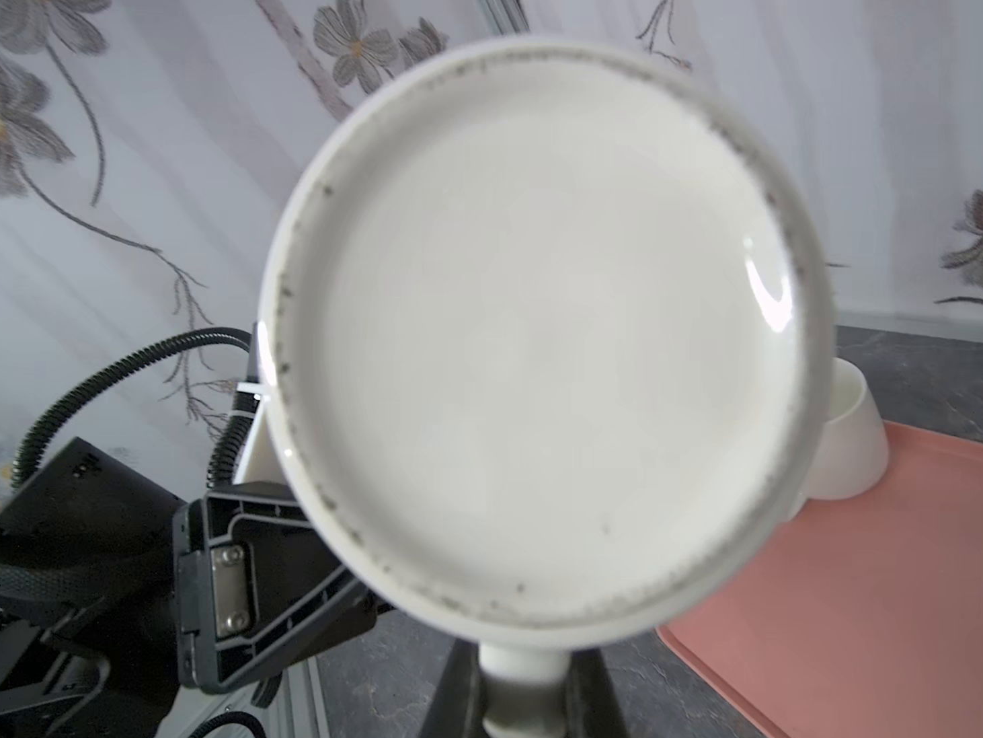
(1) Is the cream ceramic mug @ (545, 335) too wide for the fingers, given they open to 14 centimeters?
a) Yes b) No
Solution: b
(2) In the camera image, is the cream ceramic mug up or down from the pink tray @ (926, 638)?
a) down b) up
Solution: b
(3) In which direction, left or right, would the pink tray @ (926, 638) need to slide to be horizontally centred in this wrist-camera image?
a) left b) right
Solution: a
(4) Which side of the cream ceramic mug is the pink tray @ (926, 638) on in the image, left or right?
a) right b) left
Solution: a
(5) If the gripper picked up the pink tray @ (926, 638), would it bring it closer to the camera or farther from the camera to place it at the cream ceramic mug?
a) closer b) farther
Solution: a
